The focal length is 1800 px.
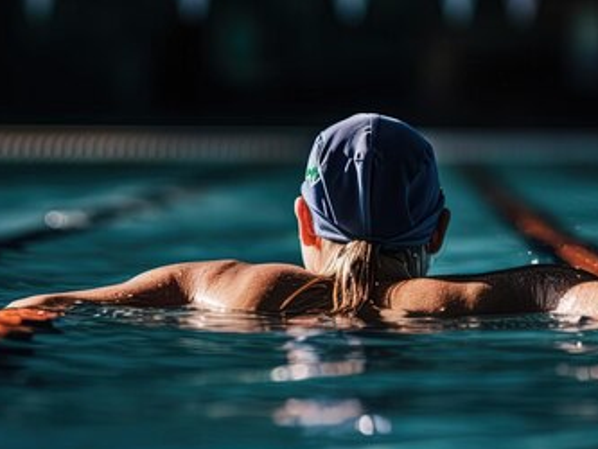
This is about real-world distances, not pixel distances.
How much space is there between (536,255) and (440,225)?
2.79m

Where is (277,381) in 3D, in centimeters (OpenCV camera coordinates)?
(-4, 30, 340)

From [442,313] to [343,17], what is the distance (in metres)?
17.7

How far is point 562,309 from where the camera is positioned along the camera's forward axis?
397 centimetres

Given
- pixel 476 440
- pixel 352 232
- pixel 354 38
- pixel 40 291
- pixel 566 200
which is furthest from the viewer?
pixel 354 38

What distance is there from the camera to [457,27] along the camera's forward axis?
20.9 m

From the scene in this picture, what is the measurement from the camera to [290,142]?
571 inches

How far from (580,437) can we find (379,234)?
0.90 m

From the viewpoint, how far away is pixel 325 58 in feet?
69.7

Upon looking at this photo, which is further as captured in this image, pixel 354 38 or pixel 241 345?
pixel 354 38

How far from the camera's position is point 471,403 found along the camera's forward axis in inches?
126

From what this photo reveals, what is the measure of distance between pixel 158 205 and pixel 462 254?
8.90ft

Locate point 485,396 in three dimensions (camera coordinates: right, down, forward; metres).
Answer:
(0.34, 0.31, 3.27)

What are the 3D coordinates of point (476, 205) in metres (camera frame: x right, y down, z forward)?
(0.91, -0.10, 9.13)

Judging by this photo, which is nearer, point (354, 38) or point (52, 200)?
point (52, 200)

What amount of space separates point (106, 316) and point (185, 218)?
449 cm

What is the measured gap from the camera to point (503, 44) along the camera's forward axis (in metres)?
20.7

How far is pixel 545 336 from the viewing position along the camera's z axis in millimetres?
3862

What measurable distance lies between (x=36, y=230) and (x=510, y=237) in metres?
1.99

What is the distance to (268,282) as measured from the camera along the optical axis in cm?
400

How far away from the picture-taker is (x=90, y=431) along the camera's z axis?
2954 millimetres

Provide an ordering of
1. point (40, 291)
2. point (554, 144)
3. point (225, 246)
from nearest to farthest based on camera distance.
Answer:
point (40, 291)
point (225, 246)
point (554, 144)
